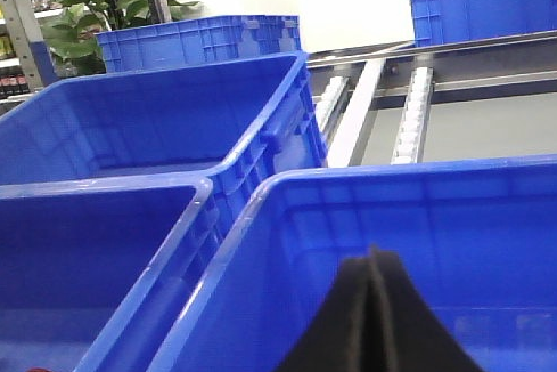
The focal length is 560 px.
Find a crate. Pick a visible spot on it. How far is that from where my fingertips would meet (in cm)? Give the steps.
Where the fingertips would meet: at (373, 297), depth: about 11.7 cm
Crate: at (223, 37), depth: about 160.3 cm
Ahead = object depth - fingertip depth = 160.3 - 11.7 = 148.6 cm
Right of the fingertips: about -38.8 cm
Down from the fingertips: about -33.4 cm
Straight-line distance = sqrt(ahead^2 + right^2 + down^2) = sqrt(148.6^2 + (-38.8)^2 + (-33.4)^2) = 157.2 cm
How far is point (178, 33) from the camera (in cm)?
162.1
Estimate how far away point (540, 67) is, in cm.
109.3
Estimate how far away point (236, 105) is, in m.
0.848
